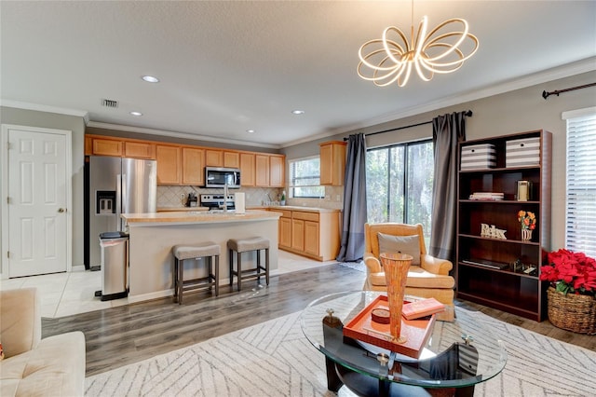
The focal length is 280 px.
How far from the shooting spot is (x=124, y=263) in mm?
3336

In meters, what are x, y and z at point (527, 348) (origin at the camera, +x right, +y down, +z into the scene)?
(1.93, 1.25, 2.34)

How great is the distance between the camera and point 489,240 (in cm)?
352

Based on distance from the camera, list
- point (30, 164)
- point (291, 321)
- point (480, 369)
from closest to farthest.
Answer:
point (480, 369)
point (291, 321)
point (30, 164)

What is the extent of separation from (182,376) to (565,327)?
3.44 m

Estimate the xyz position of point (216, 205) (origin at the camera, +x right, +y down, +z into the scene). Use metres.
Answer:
(-1.86, 0.16, 6.37)

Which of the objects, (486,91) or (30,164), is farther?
(30,164)

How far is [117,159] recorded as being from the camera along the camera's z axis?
4766mm

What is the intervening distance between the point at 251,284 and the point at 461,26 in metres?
3.64

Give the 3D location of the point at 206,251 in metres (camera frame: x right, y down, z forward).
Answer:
(-1.11, 0.64, 3.39)

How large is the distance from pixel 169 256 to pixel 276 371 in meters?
2.14

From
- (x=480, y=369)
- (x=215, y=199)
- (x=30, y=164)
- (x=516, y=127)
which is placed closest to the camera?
(x=480, y=369)

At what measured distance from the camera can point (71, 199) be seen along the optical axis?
14.7 ft

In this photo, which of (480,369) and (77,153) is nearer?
(480,369)

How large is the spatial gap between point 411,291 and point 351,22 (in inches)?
98.8

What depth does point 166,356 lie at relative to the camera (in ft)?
7.13

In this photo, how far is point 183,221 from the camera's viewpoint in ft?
11.0

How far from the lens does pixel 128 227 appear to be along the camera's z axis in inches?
143

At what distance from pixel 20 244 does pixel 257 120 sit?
409 centimetres

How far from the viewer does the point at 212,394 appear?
1773mm

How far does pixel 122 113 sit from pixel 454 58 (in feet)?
15.8

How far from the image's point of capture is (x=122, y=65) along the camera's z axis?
9.38ft

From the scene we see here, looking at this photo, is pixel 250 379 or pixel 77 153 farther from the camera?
pixel 77 153
